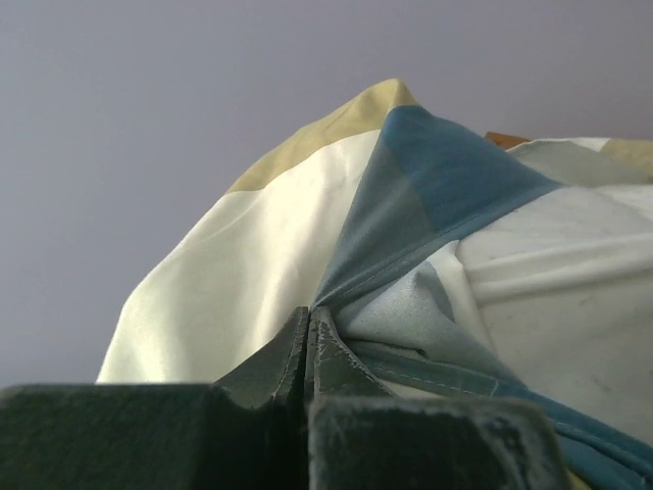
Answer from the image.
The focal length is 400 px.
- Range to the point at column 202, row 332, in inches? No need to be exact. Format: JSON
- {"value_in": 6}
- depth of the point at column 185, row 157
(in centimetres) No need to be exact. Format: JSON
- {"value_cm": 54}
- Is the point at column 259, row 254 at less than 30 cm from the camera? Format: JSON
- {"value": true}
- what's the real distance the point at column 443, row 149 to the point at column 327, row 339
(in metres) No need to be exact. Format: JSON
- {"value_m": 0.13}
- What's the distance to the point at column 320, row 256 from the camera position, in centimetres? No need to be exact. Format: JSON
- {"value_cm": 17}
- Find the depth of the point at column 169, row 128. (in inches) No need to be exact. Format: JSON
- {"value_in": 21}
